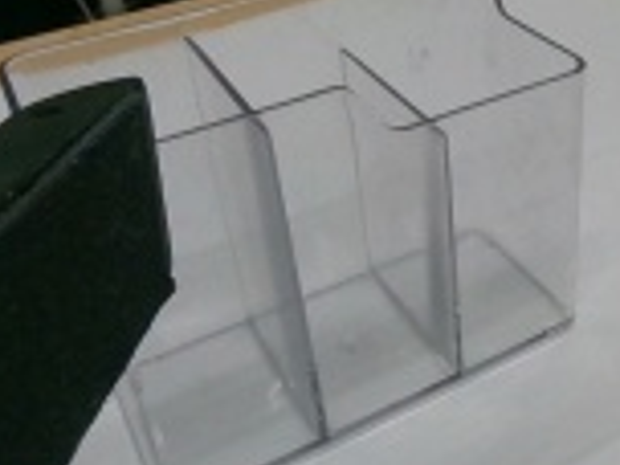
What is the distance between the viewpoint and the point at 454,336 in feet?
0.79

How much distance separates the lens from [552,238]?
0.779 feet

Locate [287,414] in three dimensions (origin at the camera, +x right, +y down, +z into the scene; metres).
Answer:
(-0.005, 0.046, 0.237)

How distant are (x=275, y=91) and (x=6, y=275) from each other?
0.19 m

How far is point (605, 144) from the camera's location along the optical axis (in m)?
0.34

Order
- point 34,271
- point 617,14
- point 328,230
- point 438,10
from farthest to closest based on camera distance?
1. point 617,14
2. point 438,10
3. point 328,230
4. point 34,271

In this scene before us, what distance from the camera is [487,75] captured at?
0.25 metres

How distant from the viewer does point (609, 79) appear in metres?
0.38

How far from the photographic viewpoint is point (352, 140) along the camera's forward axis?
19.3 centimetres

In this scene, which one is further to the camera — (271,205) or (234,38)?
(234,38)

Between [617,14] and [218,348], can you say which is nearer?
[218,348]

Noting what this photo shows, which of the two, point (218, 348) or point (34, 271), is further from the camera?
point (218, 348)

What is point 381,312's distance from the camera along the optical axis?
0.736ft

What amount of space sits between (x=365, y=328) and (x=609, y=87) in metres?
0.21

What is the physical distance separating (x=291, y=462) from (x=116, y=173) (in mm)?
163

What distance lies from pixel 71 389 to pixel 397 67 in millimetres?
194

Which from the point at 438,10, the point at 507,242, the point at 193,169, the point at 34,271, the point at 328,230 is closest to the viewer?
the point at 34,271

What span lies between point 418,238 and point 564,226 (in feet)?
0.16

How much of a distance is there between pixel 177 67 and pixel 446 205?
7.9 centimetres

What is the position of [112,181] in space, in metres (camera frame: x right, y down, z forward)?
(-0.018, -0.005, 0.090)

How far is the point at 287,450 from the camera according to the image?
0.24 m

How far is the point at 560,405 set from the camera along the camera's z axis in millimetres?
237

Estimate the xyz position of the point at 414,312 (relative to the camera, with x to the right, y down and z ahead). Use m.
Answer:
(0.027, 0.020, 0.229)
